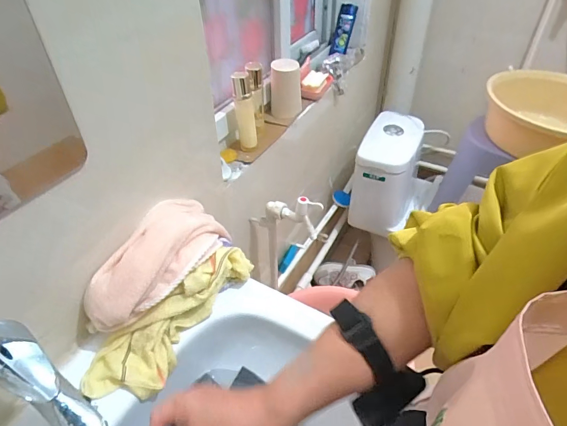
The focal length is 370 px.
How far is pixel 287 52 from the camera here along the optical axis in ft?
3.942

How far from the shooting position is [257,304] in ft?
1.945

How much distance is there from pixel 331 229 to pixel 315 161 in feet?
0.924

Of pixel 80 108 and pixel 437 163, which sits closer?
pixel 80 108

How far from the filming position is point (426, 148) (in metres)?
1.769

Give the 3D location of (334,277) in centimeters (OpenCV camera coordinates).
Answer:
(20.7, 26.4, 153.0)

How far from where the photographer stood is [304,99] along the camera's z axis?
1.060 meters

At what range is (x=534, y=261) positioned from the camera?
0.735 ft

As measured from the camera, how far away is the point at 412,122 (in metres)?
1.322

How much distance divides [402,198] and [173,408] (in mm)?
1223

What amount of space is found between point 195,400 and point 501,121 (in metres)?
1.136

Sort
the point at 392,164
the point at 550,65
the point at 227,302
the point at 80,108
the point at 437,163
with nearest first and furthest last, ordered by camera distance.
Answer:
1. the point at 227,302
2. the point at 80,108
3. the point at 392,164
4. the point at 550,65
5. the point at 437,163

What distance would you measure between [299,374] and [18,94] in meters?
0.713

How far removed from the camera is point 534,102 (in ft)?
3.669

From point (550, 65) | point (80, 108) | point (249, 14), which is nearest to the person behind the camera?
point (80, 108)

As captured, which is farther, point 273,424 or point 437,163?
point 437,163

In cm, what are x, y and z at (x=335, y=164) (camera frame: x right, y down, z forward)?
(22.4, -20.6, 160.3)

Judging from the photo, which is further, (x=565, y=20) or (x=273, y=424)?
(x=565, y=20)

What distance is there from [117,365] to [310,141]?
1075mm

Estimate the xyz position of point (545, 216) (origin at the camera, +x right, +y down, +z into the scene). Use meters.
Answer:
(0.157, 0.002, 0.224)

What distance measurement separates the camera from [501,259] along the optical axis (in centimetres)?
24.2

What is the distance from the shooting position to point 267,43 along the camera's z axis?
38.19 inches

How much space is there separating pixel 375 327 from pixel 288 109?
0.789 metres
